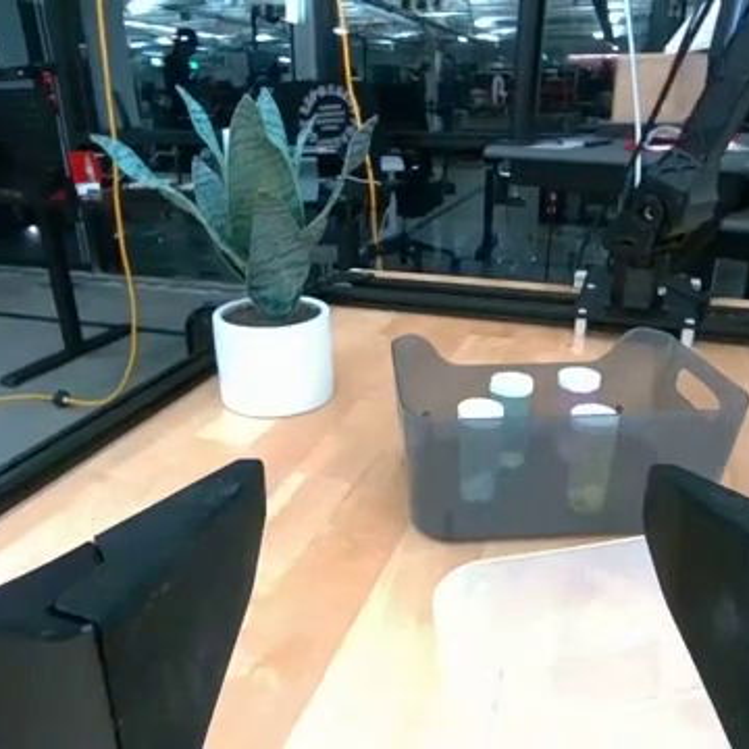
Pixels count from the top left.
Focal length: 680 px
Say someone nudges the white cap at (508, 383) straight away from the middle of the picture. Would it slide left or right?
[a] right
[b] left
a
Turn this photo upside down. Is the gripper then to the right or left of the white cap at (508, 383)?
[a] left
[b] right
b
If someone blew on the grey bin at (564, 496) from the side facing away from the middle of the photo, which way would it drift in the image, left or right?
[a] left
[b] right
a
